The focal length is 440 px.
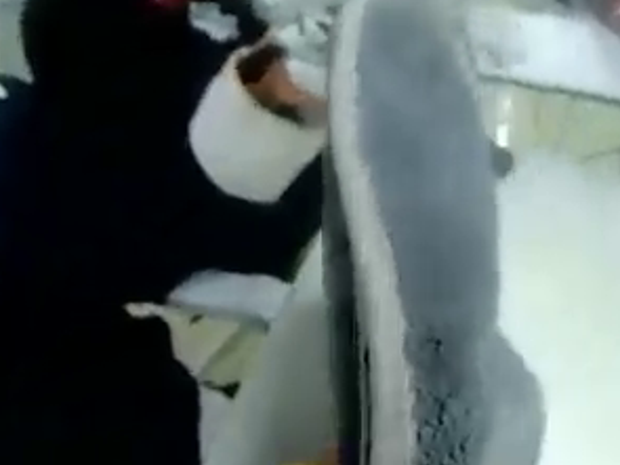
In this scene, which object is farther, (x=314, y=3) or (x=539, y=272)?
(x=539, y=272)

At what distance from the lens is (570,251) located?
1.257 feet

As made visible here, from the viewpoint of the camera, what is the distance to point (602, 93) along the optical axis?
0.407m

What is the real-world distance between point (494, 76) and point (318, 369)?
13.80 inches

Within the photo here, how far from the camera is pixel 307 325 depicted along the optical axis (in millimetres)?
333

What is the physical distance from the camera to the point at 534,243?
395 mm

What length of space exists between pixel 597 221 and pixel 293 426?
0.387 m

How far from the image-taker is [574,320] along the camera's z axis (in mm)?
319

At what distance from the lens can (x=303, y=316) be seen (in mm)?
339

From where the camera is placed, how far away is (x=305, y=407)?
280mm

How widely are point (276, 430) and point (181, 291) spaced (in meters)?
0.275

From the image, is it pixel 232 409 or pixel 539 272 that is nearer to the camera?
pixel 232 409

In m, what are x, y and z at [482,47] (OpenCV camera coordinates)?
(0.202, -0.231, 0.483)

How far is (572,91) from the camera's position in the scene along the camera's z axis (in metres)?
0.417

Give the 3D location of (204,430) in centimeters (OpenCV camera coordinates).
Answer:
(-9.3, 16.2, 34.0)

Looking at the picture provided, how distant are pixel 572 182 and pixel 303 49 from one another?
40.2 centimetres
